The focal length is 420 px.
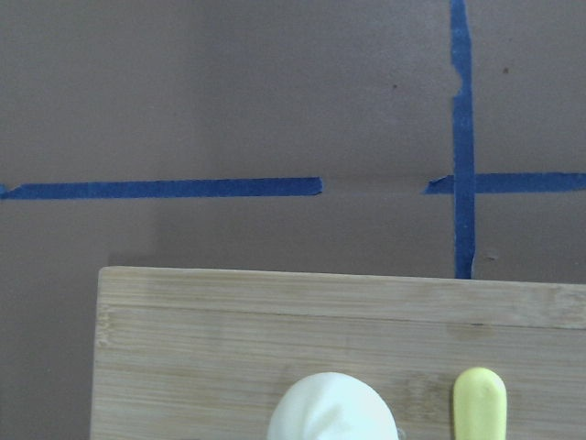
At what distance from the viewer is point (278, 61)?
0.767 ft

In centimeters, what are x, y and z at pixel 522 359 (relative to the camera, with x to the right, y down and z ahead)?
(10.1, 6.3, 18.8)

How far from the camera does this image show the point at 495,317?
0.627 feet

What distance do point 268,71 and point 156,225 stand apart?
0.350 feet

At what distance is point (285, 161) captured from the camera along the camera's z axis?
0.229 meters

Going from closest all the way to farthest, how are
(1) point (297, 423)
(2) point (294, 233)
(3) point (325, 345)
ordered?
(1) point (297, 423)
(3) point (325, 345)
(2) point (294, 233)

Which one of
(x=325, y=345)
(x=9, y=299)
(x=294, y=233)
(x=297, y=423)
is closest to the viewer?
(x=297, y=423)

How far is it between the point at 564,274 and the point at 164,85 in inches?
9.15

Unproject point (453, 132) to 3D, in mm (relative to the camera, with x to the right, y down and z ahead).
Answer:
(81, -44, 215)

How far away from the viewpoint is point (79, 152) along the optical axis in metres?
0.251

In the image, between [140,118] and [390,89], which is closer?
[390,89]

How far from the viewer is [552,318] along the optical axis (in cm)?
18.7

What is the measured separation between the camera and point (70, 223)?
0.249 metres

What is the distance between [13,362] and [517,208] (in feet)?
0.962

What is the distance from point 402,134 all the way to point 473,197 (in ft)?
0.157

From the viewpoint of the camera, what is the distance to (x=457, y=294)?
0.195 meters

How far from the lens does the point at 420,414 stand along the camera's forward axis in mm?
193

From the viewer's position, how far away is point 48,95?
257 millimetres

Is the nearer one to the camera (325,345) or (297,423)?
(297,423)

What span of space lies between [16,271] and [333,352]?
195mm

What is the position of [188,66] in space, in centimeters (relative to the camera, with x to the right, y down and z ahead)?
(-6.1, -8.7, 24.2)

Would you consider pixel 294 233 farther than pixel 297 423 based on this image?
Yes

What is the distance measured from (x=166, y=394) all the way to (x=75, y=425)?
0.229 ft
